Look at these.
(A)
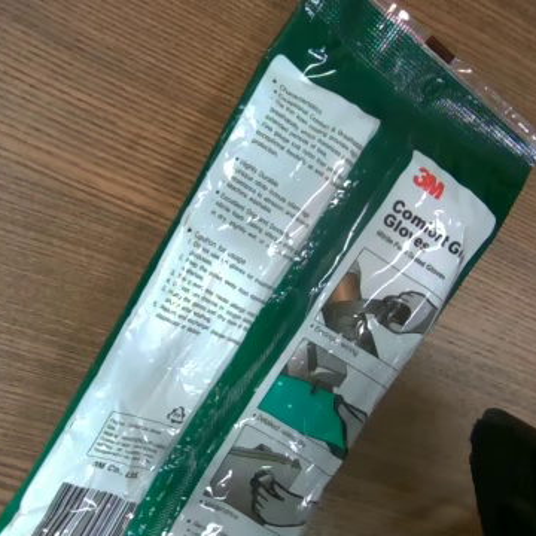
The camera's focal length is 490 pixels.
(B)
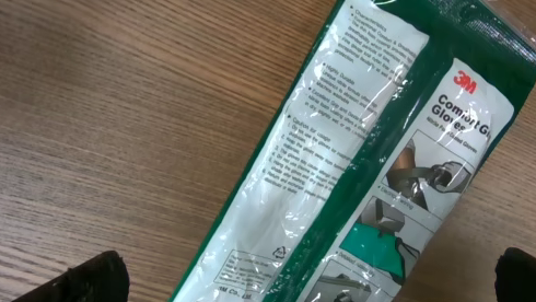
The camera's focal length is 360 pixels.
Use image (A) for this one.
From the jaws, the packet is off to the right as seen in the photo.
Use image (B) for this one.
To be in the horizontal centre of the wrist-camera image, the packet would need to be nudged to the left.
